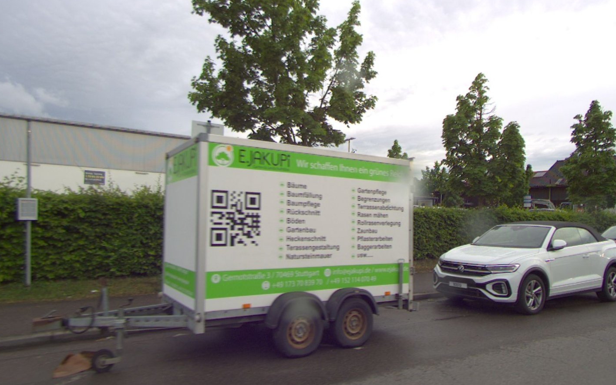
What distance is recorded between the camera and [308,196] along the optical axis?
16.8 ft

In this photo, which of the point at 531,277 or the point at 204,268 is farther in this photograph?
the point at 531,277

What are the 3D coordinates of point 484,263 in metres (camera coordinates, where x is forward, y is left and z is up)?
(7.10, -2.95, -1.14)

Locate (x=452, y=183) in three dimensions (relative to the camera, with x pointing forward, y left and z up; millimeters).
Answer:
(14050, -4741, 281)

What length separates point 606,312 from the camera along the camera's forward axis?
684 cm

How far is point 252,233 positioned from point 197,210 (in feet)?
2.17

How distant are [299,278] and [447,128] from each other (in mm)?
11341

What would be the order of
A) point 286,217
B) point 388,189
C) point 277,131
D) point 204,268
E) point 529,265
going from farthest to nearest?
point 277,131 → point 529,265 → point 388,189 → point 286,217 → point 204,268

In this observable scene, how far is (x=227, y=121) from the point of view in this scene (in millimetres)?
11173

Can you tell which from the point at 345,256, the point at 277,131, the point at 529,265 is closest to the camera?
the point at 345,256

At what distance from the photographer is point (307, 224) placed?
5.05m

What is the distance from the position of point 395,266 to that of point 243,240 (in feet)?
7.24

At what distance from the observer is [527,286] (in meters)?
7.02

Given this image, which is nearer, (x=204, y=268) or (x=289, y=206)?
(x=204, y=268)

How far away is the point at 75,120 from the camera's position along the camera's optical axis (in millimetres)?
38881

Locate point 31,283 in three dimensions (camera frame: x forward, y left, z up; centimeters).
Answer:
(754, 487, -155)

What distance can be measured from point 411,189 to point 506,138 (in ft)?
29.4

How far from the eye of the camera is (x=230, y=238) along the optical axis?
447 centimetres

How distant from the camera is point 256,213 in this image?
4.71m

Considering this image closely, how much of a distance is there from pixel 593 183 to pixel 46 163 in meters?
40.2

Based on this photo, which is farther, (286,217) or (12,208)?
(12,208)

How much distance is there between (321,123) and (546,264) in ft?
21.1

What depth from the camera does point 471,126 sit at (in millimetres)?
14620
